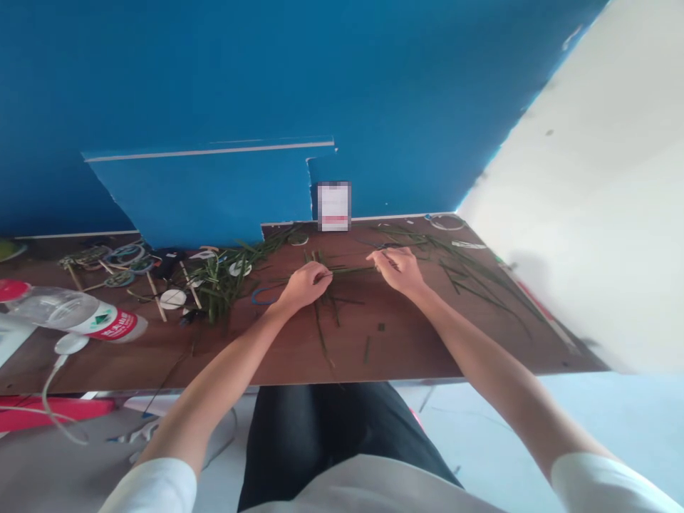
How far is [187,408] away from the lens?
26.5cm

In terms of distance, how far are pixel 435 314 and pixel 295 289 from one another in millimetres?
240

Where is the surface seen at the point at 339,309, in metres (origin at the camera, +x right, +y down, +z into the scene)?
(-0.007, 0.136, 0.432)

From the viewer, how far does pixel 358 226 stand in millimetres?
613

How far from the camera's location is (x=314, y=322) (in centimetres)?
41.2

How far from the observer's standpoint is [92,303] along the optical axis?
0.276m

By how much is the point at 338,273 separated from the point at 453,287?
23.6 centimetres

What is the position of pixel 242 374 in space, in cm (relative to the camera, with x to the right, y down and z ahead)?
(-14.6, 22.9, 30.9)

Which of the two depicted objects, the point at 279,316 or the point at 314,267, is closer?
the point at 279,316

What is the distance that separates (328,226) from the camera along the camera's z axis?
0.596 meters

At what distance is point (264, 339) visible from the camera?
34.7 centimetres

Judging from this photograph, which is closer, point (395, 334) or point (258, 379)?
point (258, 379)

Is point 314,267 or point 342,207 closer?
point 314,267

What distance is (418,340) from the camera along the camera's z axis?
0.399m

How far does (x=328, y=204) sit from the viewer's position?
21.48 inches

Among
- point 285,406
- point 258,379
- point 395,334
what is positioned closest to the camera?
point 258,379

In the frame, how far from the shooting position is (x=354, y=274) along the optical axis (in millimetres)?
499

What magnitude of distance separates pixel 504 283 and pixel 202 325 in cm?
60.7

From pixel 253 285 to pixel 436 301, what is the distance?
13.99 inches

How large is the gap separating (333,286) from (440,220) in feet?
1.335

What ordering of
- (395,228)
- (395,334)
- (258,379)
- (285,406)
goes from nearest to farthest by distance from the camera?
(258,379) < (395,334) < (285,406) < (395,228)

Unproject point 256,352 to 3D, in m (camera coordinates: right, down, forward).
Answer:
(-0.134, 0.198, 0.332)

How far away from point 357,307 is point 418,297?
0.112 m
